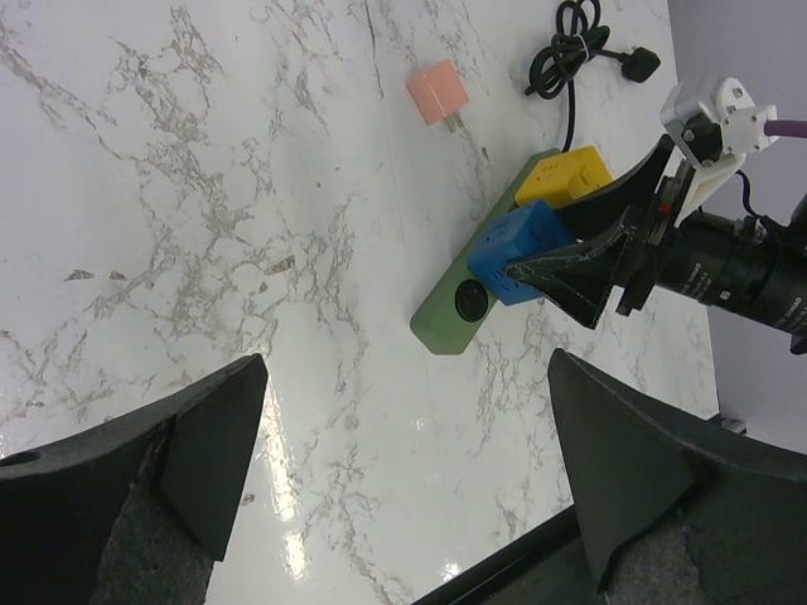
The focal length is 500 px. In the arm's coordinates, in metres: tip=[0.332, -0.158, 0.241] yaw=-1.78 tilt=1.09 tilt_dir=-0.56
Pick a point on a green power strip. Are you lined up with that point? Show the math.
Green power strip: at (447, 322)
Spot straight below the gripper: (227, 362)
Gap right in the picture ≈ 0.168 m
Gap up in the picture ≈ 0.032 m
Picture right, in the arm's axes = (cos(yaw), sin(yaw)) = (cos(-1.78), sin(-1.78)) = (-0.208, -0.978)
Picture up, in the arm's axes = (-sin(yaw), cos(yaw)) = (0.978, -0.208)
Move = gap right × picture right + gap up × picture up = 0.168 × (-0.208, -0.978) + 0.032 × (0.978, -0.208) = (-0.004, -0.171) m
Target = tip + move = (0.332, -0.158) + (-0.004, -0.171) = (0.328, -0.329) m
Distance to move = √((-0.004)² + (-0.171)²) = 0.171 m
Lined up (within 0.02 m)? 0.171 ≥ 0.02, so no
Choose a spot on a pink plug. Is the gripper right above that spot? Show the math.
Pink plug: at (438, 91)
Spot straight below the gripper: (227, 362)
Gap right in the picture ≈ 0.158 m
Gap up in the picture ≈ 0.230 m
Picture right, in the arm's axes = (cos(yaw), sin(yaw)) = (cos(-1.78), sin(-1.78)) = (-0.208, -0.978)
Picture up, in the arm's axes = (-sin(yaw), cos(yaw)) = (0.978, -0.208)
Move = gap right × picture right + gap up × picture up = 0.158 × (-0.208, -0.978) + 0.230 × (0.978, -0.208) = (0.192, -0.202) m
Target = tip + move = (0.332, -0.158) + (0.192, -0.202) = (0.524, -0.360) m
Distance to move = √(0.192² + (-0.202)²) = 0.279 m
Lined up (within 0.02 m)? 0.279 ≥ 0.02, so no
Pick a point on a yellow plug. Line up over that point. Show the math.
Yellow plug: at (564, 177)
Spot straight below the gripper: (227, 362)
Gap right in the picture ≈ 0.256 m
Gap up in the picture ≈ 0.158 m
Picture right, in the arm's axes = (cos(yaw), sin(yaw)) = (cos(-1.78), sin(-1.78)) = (-0.208, -0.978)
Picture up, in the arm's axes = (-sin(yaw), cos(yaw)) = (0.978, -0.208)
Move = gap right × picture right + gap up × picture up = 0.256 × (-0.208, -0.978) + 0.158 × (0.978, -0.208) = (0.101, -0.283) m
Target = tip + move = (0.332, -0.158) + (0.101, -0.283) = (0.433, -0.441) m
Distance to move = √(0.101² + (-0.283)²) = 0.300 m
Lined up before the move (within 0.02 m)? 0.300 ≥ 0.02, so no
